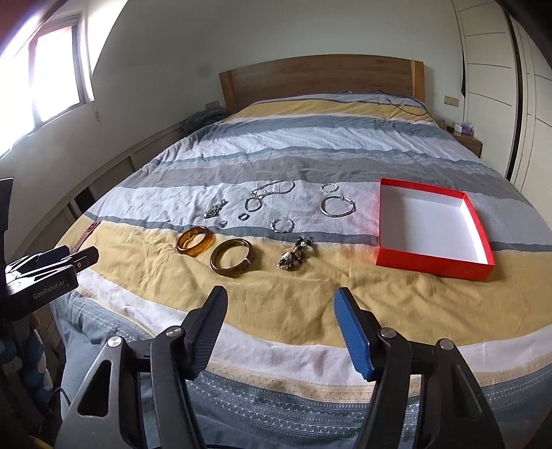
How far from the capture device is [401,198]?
394mm

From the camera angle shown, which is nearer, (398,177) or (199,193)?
(398,177)

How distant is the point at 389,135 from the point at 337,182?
544mm

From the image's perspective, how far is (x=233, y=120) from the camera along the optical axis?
4.538 ft

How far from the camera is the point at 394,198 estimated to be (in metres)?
0.400

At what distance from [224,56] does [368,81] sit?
1357 millimetres

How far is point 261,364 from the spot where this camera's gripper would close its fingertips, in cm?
13.3

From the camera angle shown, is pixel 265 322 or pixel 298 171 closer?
pixel 265 322

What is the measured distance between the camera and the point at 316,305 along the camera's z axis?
0.256 m

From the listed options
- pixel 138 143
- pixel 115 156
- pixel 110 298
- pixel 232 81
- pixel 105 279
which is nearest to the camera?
pixel 110 298

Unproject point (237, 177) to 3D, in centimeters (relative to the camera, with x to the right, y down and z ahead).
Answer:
(-12.7, -16.7, 58.8)

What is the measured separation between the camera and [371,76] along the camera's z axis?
1.291m

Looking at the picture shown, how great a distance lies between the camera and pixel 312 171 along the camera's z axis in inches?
21.11

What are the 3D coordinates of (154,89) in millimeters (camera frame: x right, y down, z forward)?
(-1146, -1316, 1333)

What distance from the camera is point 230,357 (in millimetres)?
213

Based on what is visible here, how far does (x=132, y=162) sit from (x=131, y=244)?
141.1 centimetres

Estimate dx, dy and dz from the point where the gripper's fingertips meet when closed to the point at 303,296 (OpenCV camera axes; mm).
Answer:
(27, 44, 140)

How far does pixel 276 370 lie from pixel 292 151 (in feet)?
2.117

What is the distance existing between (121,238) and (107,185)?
119.6 cm

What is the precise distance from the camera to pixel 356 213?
0.389 m

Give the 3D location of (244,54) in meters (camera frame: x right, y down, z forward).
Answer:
(-0.337, -1.671, 1.415)

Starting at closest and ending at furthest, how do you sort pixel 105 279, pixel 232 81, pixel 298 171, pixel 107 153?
1. pixel 105 279
2. pixel 298 171
3. pixel 107 153
4. pixel 232 81

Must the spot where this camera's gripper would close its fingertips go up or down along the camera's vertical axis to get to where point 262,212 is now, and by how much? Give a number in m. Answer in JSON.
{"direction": "up", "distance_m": 0.083}

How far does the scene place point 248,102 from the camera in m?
1.715

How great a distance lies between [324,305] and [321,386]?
0.342 ft

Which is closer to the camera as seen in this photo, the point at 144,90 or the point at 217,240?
the point at 217,240

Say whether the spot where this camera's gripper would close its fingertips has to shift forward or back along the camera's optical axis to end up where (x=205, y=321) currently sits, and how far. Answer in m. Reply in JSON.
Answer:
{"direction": "back", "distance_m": 0.049}
